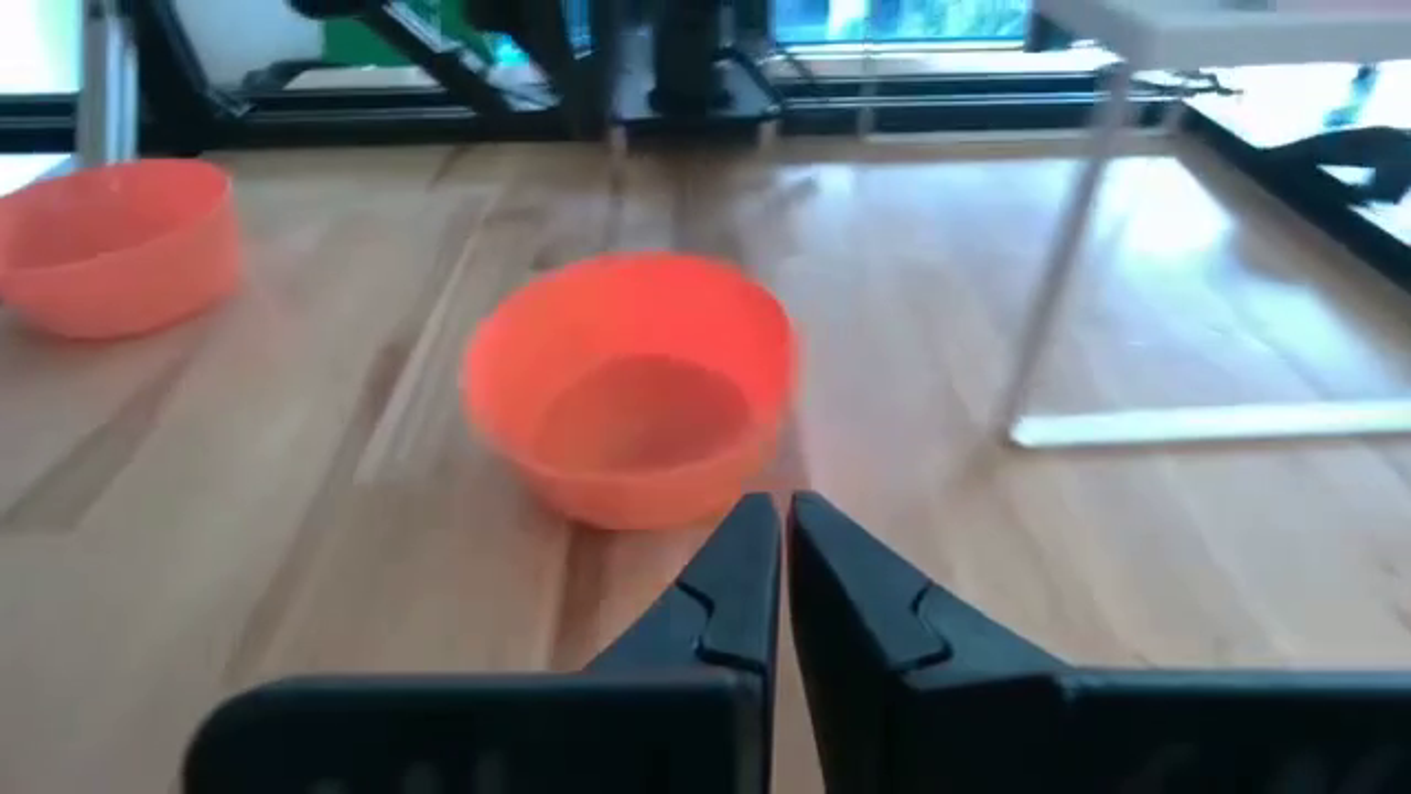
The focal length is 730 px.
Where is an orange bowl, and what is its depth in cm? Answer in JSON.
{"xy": [629, 365], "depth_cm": 31.3}
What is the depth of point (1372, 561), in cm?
24.2
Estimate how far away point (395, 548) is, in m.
0.253
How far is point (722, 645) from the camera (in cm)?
6.3
